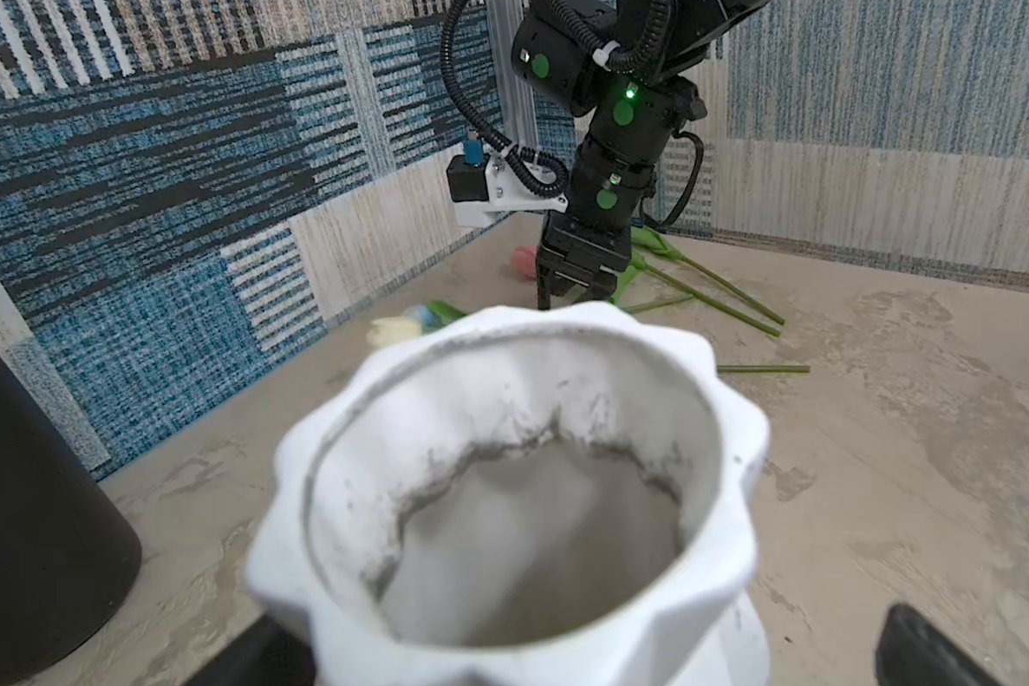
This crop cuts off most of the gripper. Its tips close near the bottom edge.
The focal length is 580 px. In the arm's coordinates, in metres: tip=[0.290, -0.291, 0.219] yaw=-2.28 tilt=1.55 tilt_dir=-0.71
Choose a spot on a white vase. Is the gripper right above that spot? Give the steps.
White vase: at (503, 551)
Spot straight below the gripper: below the image
Gap right in the image ≈ -0.018 m
Gap up in the image ≈ 0.028 m
Image right, in the arm's axes = (cos(yaw), sin(yaw)) = (cos(-2.28), sin(-2.28)) = (-0.651, -0.759)
Image up, in the arm's axes = (-sin(yaw), cos(yaw)) = (0.759, -0.651)
Move = gap right * image right + gap up * image up = -0.018 * (-0.651, -0.759) + 0.028 * (0.759, -0.651) = (0.033, -0.005) m
New position = tip + move = (0.290, -0.291) + (0.033, -0.005) = (0.323, -0.296) m
Distance to move = sqrt(0.033^2 + (-0.005)^2) = 0.033 m
Lined up (within 0.02 m)? 0.033 >= 0.02, so no
